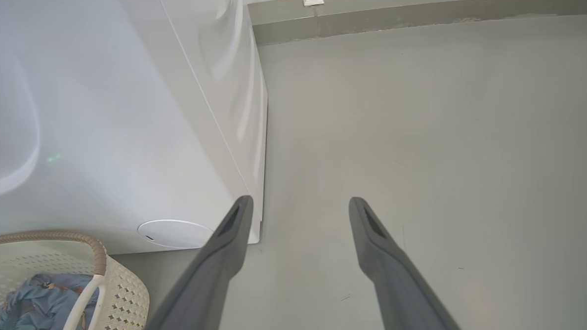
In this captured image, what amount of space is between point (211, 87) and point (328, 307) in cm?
31.7

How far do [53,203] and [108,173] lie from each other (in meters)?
0.112

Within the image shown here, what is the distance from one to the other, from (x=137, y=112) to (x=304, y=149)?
14.47 inches

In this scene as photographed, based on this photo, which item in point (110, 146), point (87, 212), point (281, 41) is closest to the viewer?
point (110, 146)

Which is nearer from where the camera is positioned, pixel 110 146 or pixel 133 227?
pixel 110 146

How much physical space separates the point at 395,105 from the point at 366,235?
552 mm

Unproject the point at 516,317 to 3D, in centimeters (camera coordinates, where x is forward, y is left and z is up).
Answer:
(29.0, -28.5, -19.5)

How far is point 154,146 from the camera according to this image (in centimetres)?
20.4

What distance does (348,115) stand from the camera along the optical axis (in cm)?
56.1

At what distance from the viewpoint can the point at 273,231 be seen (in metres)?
0.412

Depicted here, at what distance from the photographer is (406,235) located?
1.235ft

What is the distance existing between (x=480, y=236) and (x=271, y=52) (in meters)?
0.752

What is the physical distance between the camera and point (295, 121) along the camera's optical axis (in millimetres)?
572

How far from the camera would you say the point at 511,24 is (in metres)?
0.736

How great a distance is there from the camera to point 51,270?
1.231 feet

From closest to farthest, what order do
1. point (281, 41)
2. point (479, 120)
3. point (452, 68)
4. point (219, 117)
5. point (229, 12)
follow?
point (219, 117), point (229, 12), point (479, 120), point (452, 68), point (281, 41)

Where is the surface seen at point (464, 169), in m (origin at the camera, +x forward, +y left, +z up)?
(0.433, -0.313, -0.008)

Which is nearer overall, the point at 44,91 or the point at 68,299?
the point at 44,91

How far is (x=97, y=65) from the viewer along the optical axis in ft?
0.481

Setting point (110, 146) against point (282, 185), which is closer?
point (110, 146)

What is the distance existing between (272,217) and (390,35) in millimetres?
712

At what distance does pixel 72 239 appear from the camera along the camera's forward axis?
30.3 cm

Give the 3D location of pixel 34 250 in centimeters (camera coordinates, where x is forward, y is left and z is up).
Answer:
(33.2, 37.9, -12.5)
